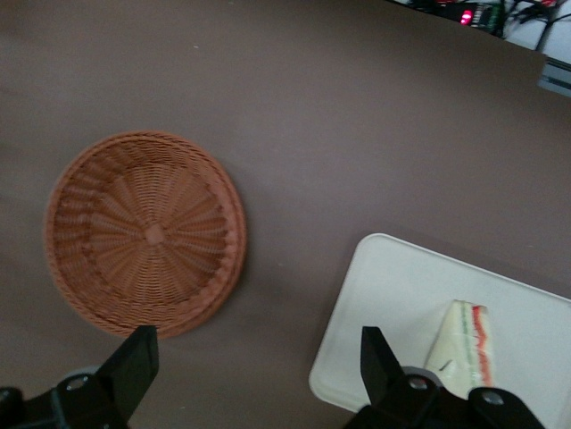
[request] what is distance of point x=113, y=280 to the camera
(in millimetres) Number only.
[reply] 527
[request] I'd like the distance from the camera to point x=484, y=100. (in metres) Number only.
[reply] 0.505
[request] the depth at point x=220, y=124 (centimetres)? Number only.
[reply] 52.9
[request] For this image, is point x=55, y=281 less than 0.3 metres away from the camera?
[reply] no
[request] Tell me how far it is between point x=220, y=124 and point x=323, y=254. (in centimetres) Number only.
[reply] 25.1
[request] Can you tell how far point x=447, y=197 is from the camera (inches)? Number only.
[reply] 20.0
